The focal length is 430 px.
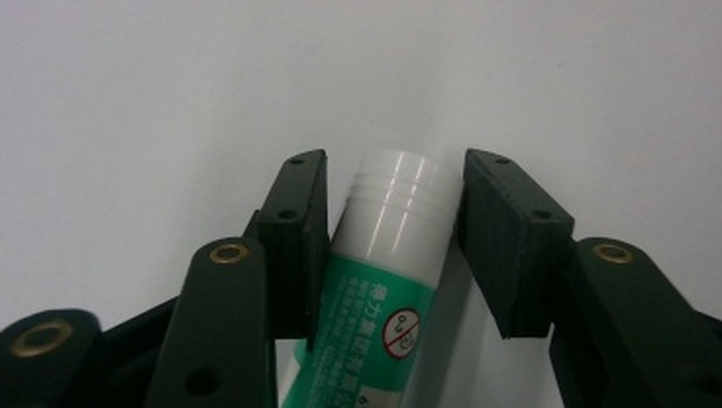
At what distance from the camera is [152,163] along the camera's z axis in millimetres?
128

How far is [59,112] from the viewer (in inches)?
5.44

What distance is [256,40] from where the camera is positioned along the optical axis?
135 millimetres

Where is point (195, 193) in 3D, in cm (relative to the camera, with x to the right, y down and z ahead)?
(-4.8, -0.3, 12.3)

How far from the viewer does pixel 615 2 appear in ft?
0.396

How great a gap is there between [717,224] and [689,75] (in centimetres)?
4.1

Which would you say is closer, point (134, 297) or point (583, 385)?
point (583, 385)

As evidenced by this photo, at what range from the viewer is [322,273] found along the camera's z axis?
0.088m

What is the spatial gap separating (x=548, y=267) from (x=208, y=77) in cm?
11.2

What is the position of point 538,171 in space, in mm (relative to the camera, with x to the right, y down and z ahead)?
(46, -8, 111)

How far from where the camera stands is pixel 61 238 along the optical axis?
0.125 metres

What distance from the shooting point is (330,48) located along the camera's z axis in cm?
13.0

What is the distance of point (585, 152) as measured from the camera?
4.35 inches

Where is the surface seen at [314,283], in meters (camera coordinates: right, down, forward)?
(-0.009, 0.015, 0.081)

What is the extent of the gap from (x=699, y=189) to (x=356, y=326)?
0.092 meters

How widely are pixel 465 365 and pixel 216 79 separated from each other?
0.362 feet

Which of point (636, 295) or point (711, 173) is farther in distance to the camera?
point (711, 173)

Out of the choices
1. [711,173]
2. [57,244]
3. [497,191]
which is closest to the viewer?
[497,191]

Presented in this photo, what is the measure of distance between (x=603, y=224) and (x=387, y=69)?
0.072 metres

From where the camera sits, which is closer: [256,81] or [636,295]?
[636,295]

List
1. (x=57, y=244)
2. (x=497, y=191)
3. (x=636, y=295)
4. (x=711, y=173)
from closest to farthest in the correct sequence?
1. (x=636, y=295)
2. (x=497, y=191)
3. (x=711, y=173)
4. (x=57, y=244)

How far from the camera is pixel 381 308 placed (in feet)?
0.278

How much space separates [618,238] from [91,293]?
0.463 ft
